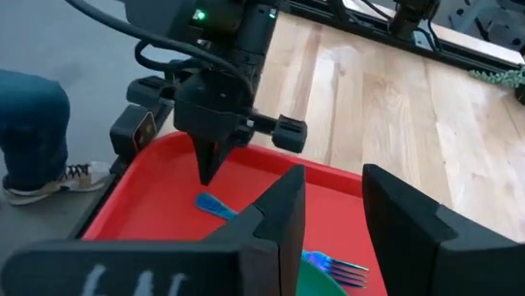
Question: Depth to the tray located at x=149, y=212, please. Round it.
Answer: 0.33 m

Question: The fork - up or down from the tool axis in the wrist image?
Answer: down

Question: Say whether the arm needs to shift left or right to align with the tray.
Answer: left

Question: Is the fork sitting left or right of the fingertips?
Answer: right

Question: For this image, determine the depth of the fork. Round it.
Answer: 0.34 m

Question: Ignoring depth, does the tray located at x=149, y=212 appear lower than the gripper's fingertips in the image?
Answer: yes

